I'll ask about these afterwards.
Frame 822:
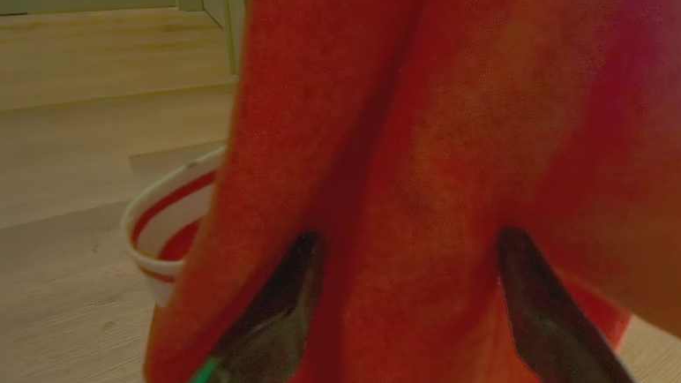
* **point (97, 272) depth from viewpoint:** 816mm
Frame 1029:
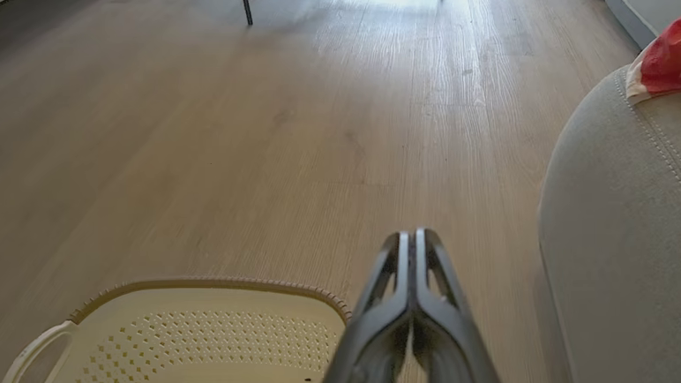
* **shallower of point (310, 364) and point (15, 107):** Point (310, 364)
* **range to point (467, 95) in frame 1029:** 1031mm
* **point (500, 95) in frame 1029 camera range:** 1018mm
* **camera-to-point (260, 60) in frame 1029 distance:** 1247mm
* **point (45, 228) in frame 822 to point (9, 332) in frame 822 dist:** 237mm
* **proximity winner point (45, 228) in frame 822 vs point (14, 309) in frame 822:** Point (14, 309) in frame 822
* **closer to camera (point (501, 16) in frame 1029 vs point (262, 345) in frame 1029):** Point (262, 345) in frame 1029
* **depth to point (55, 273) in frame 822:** 810mm
